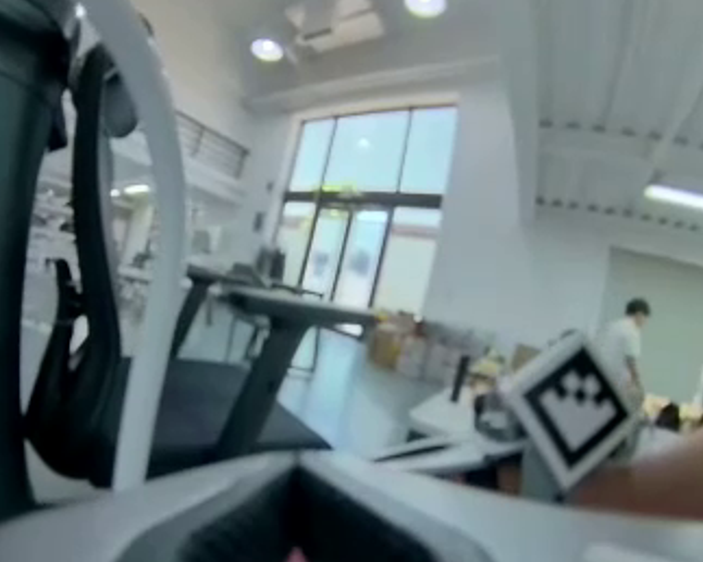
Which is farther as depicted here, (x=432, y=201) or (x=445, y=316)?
(x=432, y=201)

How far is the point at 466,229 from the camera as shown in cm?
457.2

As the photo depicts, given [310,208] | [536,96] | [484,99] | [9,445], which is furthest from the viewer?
[310,208]

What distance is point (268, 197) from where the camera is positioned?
624.3 cm

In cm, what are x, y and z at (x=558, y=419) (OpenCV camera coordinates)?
(11.4, 7.2, 16.0)

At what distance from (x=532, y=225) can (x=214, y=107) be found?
582.0cm

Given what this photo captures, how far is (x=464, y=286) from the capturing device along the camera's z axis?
448.0 centimetres

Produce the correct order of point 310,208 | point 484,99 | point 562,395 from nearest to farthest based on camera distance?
point 562,395 → point 484,99 → point 310,208

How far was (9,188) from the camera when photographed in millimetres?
254

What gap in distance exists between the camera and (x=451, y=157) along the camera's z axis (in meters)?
4.77

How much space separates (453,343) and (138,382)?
449.2 centimetres

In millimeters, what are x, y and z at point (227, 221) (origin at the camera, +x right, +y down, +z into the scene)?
(-2578, -1292, 6506)

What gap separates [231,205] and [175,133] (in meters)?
6.95

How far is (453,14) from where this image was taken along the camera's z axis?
13.414ft

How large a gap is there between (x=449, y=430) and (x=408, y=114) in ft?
18.96

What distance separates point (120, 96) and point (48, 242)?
5.08 meters

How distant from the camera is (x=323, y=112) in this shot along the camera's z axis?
612.4cm

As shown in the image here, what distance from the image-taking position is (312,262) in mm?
5915

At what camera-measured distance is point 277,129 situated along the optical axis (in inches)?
252.86

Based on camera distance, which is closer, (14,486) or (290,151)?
(14,486)

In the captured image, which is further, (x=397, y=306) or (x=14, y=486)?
(x=397, y=306)

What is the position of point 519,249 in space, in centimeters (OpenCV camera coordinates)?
(223.7, -42.5, 426.8)

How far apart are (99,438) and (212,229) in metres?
6.45
